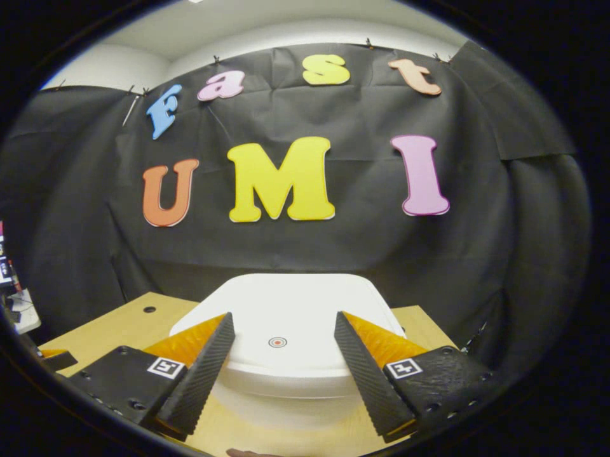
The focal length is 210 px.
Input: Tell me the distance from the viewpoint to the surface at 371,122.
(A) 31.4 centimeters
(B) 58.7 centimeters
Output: B
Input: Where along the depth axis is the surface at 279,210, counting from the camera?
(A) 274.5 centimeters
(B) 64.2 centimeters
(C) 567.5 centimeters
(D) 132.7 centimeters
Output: B
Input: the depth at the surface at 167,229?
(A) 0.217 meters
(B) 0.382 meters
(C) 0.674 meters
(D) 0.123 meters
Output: C
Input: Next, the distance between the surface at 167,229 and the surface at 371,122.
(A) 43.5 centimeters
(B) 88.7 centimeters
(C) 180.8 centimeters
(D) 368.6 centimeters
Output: B
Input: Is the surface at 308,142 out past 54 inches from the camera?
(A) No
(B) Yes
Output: A
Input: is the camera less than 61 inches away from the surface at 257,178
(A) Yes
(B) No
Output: A
